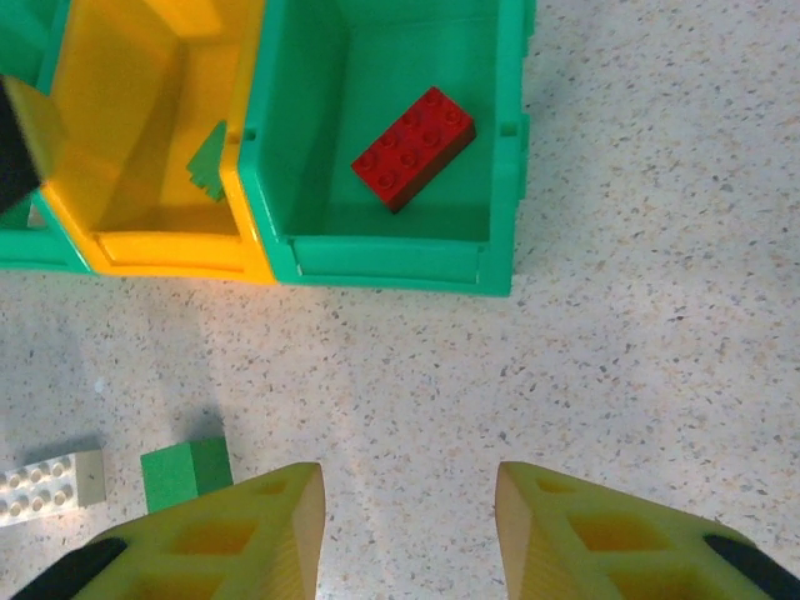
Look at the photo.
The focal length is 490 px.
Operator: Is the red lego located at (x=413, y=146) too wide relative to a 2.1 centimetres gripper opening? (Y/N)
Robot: Y
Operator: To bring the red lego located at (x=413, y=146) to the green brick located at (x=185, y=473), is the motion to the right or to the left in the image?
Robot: Left
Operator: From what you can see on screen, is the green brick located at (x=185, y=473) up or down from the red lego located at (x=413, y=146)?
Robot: Down
